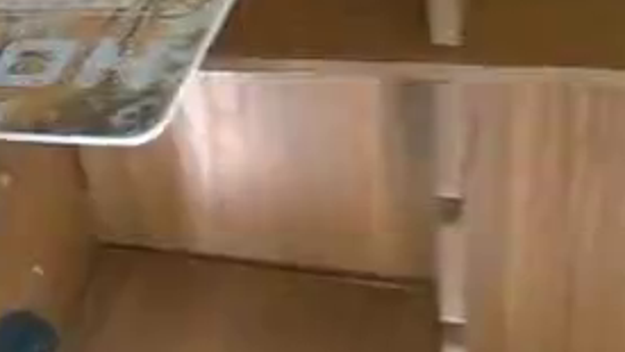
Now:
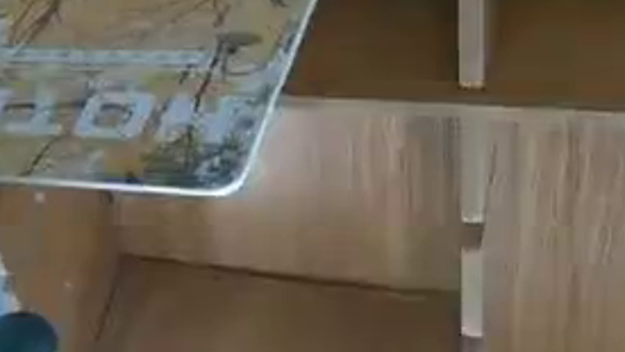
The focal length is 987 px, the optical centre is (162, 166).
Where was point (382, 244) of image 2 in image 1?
[367, 229]
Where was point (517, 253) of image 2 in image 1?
[506, 236]
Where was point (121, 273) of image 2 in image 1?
[96, 261]
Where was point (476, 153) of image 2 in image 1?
[450, 119]
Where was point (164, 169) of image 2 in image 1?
[78, 117]
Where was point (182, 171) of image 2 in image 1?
[98, 119]
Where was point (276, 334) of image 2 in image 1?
[254, 326]
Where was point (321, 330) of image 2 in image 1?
[302, 321]
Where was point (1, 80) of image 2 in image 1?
out of view
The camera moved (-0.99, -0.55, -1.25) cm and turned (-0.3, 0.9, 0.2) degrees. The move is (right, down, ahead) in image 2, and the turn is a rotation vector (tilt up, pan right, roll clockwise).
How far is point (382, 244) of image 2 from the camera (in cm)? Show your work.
In image 1: (367, 229)
Lens distortion: small
Corrected for the turn = (367, 229) rotated by (0.3, -0.9, -0.2) degrees = (351, 223)
Shift in x = 351 - 382 = -31 px
Pixels from centre = 351 - 162 = 189 px
Depth = (focal length * move right - pixels from centre * move ahead) / shift = (987 * (-0.99) - 189 * (-1.25)) / (-31) = (-977.13 - (-236.25)) / (-31) = -740.88 / (-31) = 23.9 cm
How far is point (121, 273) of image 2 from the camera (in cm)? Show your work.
In image 1: (96, 261)
Lens distortion: small
Corrected for the turn = (96, 261) rotated by (0.3, -0.9, -0.2) degrees = (81, 256)
Shift in x = 81 - 121 = -40 px
Pixels from centre = 81 - 162 = -81 px
Depth = (focal length * move right - pixels from centre * move ahead) / shift = (987 * (-0.99) - (-81) * (-1.25)) / (-40) = (-977.13 - 101.25) / (-40) = -1078.38 / (-40) = 27.0 cm
